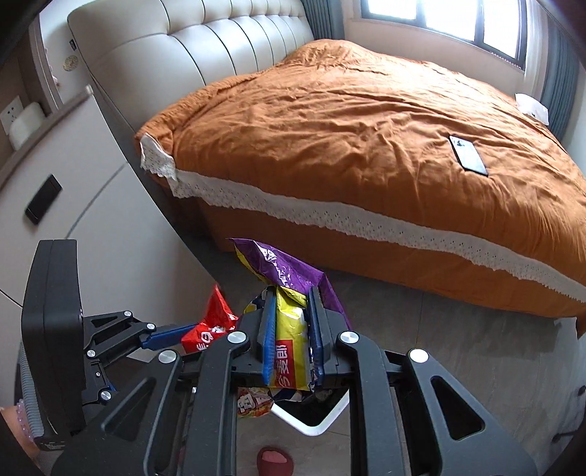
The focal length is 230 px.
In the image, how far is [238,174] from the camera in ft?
1.57

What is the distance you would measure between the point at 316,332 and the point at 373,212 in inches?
15.18

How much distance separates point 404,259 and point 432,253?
7.8 cm

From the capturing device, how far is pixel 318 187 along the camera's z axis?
0.43 m

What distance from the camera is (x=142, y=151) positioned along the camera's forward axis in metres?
0.44

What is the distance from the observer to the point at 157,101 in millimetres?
477

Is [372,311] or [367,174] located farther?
[372,311]

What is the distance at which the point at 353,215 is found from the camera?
45.4cm

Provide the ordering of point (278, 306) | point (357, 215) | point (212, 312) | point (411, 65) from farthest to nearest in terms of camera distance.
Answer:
point (411, 65) → point (357, 215) → point (212, 312) → point (278, 306)

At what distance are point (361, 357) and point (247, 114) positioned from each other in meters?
0.61

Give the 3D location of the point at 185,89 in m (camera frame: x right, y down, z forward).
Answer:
(-0.336, -0.468, 0.540)

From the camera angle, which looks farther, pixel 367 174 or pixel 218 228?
pixel 218 228

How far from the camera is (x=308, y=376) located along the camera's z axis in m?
0.09

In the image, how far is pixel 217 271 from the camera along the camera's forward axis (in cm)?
87.7

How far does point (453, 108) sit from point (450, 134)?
254 mm

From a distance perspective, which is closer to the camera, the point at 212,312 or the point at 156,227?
the point at 212,312

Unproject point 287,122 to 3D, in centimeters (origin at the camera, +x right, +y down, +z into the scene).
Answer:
(-1.3, -27.7, 49.2)

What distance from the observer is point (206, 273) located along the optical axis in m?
0.64

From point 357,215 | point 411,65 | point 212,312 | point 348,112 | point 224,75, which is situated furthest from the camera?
point 411,65

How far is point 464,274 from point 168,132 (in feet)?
2.85

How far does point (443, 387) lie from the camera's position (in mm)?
47

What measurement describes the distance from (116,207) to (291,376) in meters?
0.41

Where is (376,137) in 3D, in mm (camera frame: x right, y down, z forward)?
(175, -213, 422)
